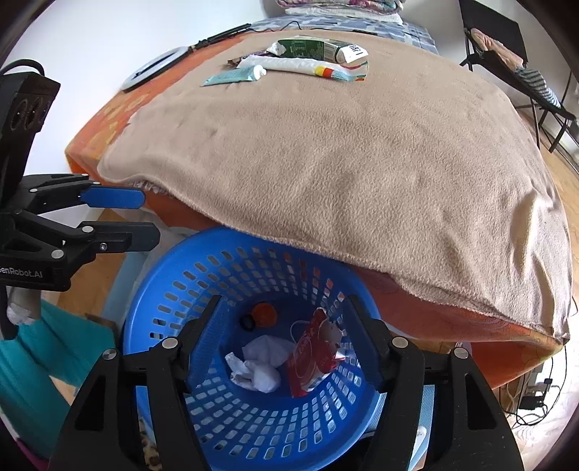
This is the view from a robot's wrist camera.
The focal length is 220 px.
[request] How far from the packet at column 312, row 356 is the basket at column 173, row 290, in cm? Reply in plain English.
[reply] Straight-line distance, the basket at column 173, row 290 to the packet at column 312, row 356: 19.2 cm.
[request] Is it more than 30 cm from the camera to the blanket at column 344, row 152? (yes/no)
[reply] No
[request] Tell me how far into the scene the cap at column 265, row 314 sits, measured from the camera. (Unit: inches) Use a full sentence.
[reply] The distance between the lens and the cap at column 265, row 314 is 14.7 in.
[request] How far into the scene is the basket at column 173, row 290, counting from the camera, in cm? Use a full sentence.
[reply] Relative to the camera, the basket at column 173, row 290 sits at a depth of 21.9 cm.
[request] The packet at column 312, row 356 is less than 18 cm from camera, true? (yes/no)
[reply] No
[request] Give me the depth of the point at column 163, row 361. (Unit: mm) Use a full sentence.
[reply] Looking through the camera, the point at column 163, row 361 is about 59 mm away.
